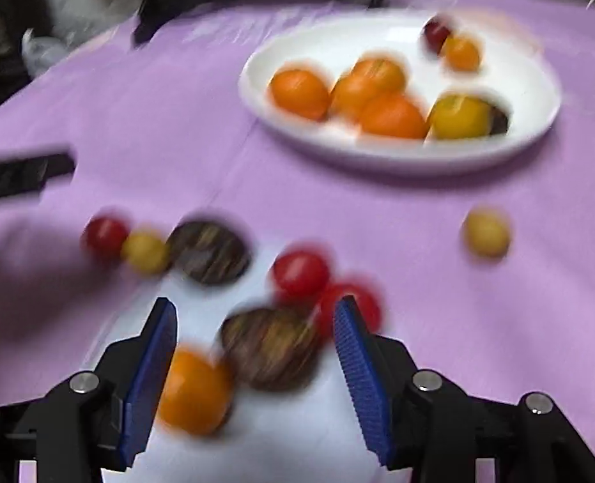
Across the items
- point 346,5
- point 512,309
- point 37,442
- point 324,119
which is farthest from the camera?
point 346,5

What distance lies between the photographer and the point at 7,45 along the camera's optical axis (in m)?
1.104

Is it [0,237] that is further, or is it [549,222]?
[0,237]

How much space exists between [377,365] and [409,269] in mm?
110

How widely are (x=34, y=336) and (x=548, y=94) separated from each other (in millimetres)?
375

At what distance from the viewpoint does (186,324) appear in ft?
0.602

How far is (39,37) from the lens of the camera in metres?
1.152

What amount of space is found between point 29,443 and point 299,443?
0.345 feet

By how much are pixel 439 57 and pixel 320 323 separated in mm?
290

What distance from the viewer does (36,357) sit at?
6.75 inches

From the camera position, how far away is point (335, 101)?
250mm

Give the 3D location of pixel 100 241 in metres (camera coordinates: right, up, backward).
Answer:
(-0.110, -0.002, -0.201)

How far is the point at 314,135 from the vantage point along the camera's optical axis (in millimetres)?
215

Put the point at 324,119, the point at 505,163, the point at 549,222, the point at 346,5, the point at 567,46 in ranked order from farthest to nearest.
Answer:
1. the point at 346,5
2. the point at 567,46
3. the point at 324,119
4. the point at 505,163
5. the point at 549,222

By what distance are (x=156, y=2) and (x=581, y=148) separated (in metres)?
0.579

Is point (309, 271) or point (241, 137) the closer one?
point (309, 271)

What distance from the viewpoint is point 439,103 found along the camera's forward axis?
0.678 feet

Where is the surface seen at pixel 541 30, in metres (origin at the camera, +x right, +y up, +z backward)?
(0.294, 0.235, -0.345)

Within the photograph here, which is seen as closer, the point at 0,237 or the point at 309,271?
the point at 309,271

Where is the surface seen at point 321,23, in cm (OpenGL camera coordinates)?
(2.8, 21.5, -34.8)

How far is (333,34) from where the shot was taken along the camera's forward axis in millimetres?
351

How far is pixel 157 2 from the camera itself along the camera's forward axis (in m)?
0.492

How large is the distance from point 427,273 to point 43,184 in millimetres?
176
